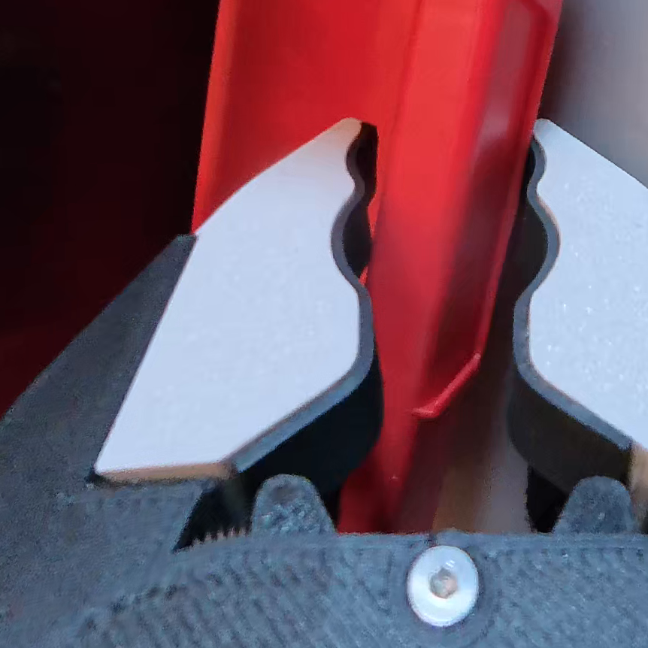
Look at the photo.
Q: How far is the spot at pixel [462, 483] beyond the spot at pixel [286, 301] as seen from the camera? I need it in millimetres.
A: 87 mm
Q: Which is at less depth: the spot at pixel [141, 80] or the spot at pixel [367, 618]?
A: the spot at pixel [367, 618]
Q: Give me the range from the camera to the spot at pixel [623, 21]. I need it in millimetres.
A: 113 mm
